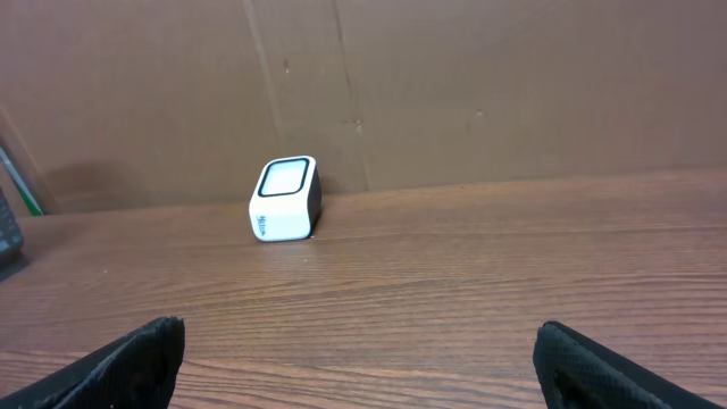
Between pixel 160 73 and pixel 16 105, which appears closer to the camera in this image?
pixel 160 73

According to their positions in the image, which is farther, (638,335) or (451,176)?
(451,176)

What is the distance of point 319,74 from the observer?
0.587m

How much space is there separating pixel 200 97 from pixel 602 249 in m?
0.651

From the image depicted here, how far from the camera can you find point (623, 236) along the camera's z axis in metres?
0.407

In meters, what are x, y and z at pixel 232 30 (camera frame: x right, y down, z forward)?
(-0.206, -0.278, 0.588)

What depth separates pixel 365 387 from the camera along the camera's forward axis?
29.3 centimetres

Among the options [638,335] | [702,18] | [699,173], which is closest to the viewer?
[638,335]

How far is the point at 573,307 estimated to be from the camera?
1.080 ft

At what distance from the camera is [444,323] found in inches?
13.36

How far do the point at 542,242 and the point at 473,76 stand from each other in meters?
0.260

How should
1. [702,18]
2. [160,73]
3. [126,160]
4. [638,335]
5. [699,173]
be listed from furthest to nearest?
[126,160]
[160,73]
[699,173]
[702,18]
[638,335]

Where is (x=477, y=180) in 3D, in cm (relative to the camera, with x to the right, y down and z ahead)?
(19.2, -3.7, 60.3)

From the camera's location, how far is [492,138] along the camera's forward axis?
0.568m

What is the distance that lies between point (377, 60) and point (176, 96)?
0.377 meters

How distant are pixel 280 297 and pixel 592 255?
34.3 cm

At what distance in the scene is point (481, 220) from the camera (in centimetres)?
49.3

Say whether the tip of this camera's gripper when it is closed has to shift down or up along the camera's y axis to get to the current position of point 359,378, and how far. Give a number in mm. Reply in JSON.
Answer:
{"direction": "down", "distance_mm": 110}

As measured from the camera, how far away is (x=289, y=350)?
0.343 m

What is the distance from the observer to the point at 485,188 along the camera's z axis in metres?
0.581

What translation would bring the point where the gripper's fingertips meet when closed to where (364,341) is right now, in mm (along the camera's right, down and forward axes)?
(4, 92, 242)

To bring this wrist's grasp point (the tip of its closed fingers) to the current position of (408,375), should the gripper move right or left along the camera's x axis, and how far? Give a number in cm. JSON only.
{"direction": "right", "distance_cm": 3.9}

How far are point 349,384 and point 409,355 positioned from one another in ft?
0.185

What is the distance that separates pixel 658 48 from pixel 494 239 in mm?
330

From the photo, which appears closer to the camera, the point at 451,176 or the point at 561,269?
the point at 561,269

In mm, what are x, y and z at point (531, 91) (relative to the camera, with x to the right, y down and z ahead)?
(245, -160, 527)

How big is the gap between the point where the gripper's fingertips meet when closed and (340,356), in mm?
253
